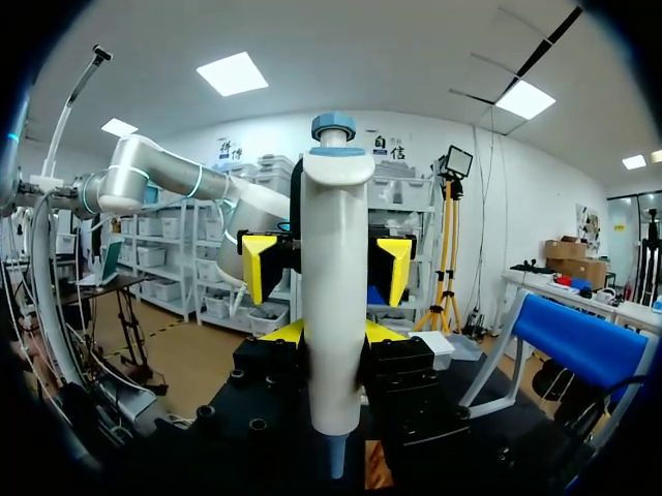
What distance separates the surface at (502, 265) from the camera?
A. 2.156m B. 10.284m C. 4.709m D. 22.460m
A
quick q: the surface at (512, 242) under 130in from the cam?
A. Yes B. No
A
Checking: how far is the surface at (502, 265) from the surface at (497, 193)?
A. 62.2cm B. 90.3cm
B
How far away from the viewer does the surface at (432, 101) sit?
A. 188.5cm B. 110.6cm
A
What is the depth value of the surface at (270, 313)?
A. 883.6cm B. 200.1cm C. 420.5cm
B
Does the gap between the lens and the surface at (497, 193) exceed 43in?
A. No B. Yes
B
